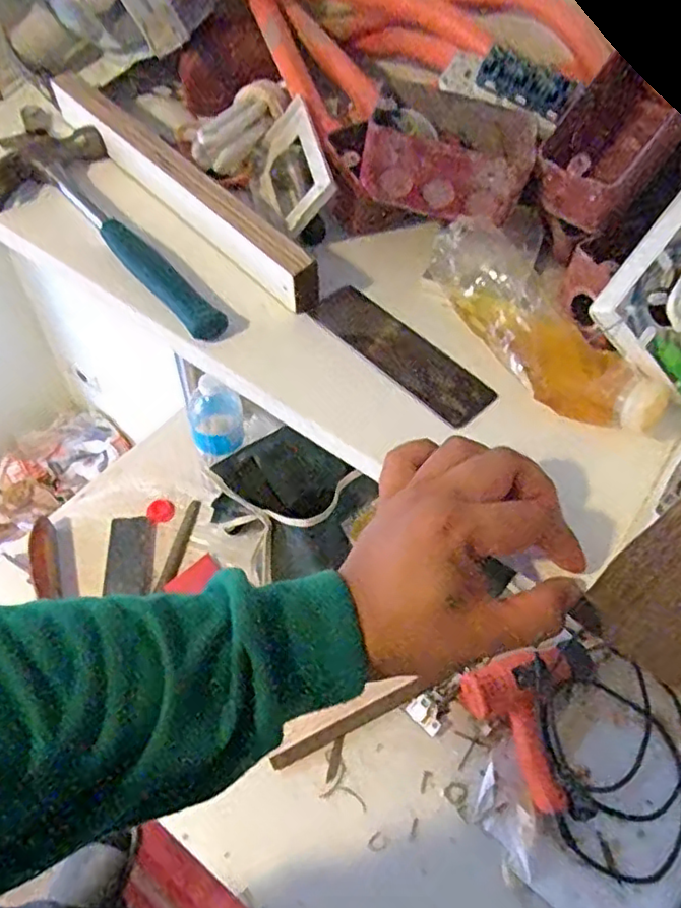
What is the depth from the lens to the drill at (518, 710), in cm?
85.9
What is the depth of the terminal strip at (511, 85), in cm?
43.6
